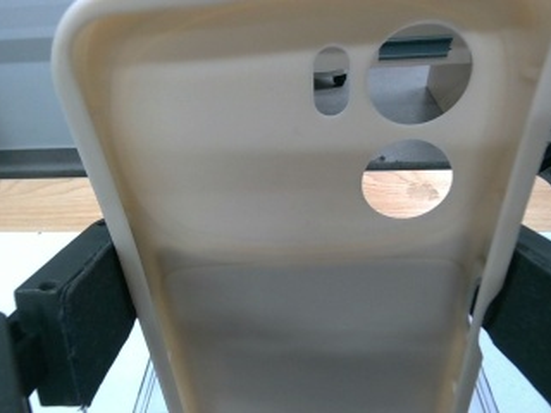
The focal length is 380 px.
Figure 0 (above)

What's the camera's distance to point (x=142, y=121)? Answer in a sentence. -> In camera coordinates, point (x=142, y=121) has a depth of 66 millimeters.
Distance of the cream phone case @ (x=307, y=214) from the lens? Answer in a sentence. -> From the viewpoint of this photo, the cream phone case @ (x=307, y=214) is 73 millimeters away.
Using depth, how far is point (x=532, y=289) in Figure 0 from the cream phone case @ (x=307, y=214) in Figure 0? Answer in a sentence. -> The vector from point (x=532, y=289) in Figure 0 to the cream phone case @ (x=307, y=214) in Figure 0 has a length of 44 millimeters.
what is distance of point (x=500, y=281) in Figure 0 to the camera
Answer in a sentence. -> From the lens, point (x=500, y=281) in Figure 0 is about 75 millimeters away.
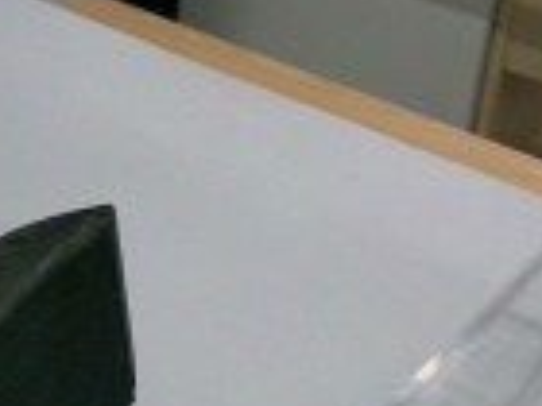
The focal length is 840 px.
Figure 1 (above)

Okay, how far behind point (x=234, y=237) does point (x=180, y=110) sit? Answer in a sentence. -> Relative to the camera, point (x=180, y=110) is deeper than point (x=234, y=237) by 130 millimeters.
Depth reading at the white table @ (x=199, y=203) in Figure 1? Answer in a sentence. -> The white table @ (x=199, y=203) in Figure 1 appears at a camera distance of 446 millimeters.
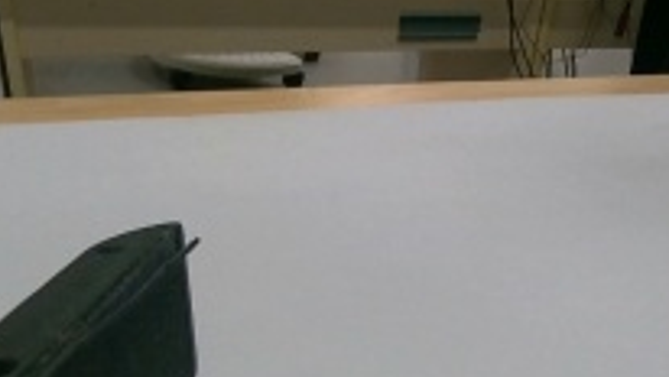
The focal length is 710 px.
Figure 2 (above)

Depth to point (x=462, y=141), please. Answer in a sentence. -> The photo places point (x=462, y=141) at a depth of 444 millimeters.
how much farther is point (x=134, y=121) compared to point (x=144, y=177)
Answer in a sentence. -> The front-to-back separation from point (x=144, y=177) back to point (x=134, y=121) is 57 millimeters.
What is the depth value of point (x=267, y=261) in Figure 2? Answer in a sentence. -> In camera coordinates, point (x=267, y=261) in Figure 2 has a depth of 311 millimeters.
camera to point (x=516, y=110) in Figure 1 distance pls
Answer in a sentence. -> The distance between the lens and point (x=516, y=110) in Figure 1 is 1740 millimeters.
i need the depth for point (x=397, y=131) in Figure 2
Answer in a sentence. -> The distance from the camera to point (x=397, y=131) in Figure 2 is 451 millimeters.
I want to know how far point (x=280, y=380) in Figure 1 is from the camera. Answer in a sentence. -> The camera sees point (x=280, y=380) in Figure 1 at a depth of 330 millimeters.
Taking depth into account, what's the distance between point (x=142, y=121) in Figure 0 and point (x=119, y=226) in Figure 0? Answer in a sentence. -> distance from point (x=142, y=121) in Figure 0 to point (x=119, y=226) in Figure 0 is roughly 21 millimeters
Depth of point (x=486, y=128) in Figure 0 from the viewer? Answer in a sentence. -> Relative to the camera, point (x=486, y=128) in Figure 0 sits at a depth of 65 millimeters.
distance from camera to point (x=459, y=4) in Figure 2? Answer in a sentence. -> Point (x=459, y=4) in Figure 2 appears at a camera distance of 1626 millimeters.
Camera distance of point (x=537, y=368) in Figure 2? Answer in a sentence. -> The depth of point (x=537, y=368) in Figure 2 is 254 millimeters.
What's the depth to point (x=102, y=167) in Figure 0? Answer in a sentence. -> Point (x=102, y=167) in Figure 0 appears at a camera distance of 66 millimeters.
